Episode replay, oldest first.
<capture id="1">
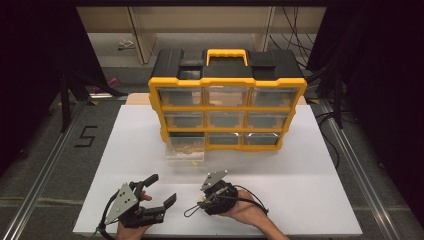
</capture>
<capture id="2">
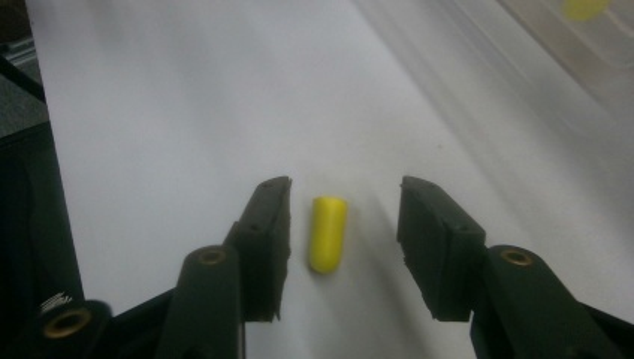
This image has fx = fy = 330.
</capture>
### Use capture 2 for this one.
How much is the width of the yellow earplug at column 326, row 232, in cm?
1.1 cm

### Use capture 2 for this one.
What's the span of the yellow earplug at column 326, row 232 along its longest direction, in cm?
2.6 cm

